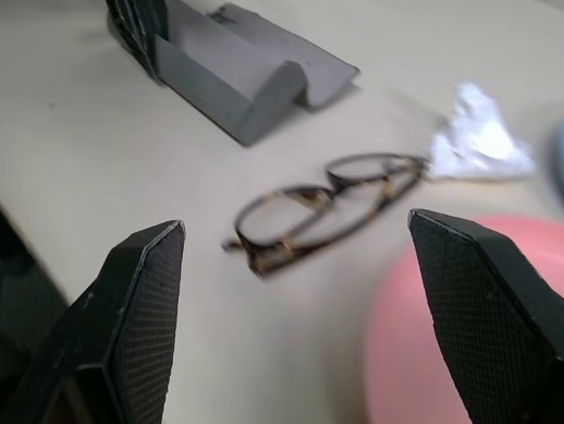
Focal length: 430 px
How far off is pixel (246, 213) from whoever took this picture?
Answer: 9.1 in.
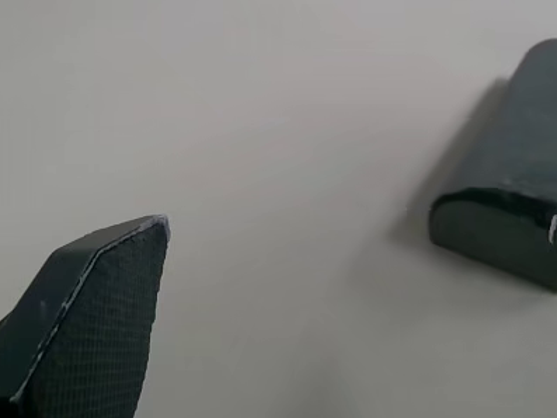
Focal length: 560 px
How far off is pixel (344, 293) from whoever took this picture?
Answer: 8.0 in.
